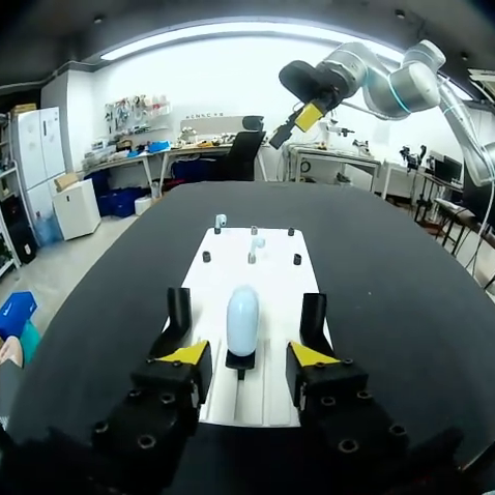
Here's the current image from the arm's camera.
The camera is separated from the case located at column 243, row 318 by 5.6 in.
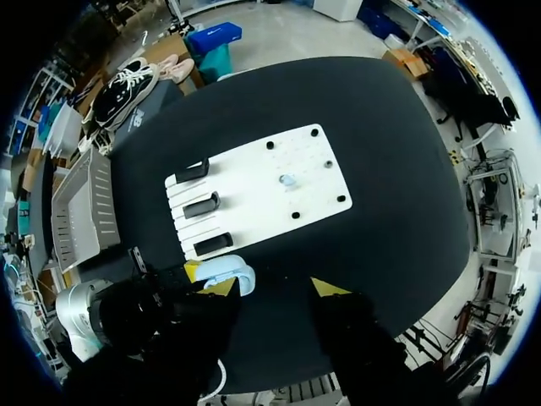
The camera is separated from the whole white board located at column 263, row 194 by 11.0 in.
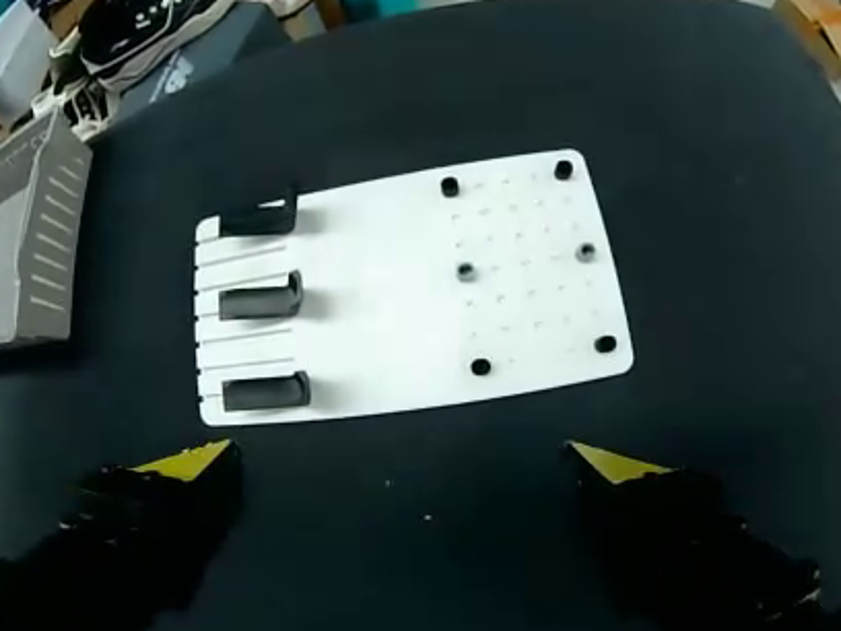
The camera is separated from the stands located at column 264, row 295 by 10.7 in.
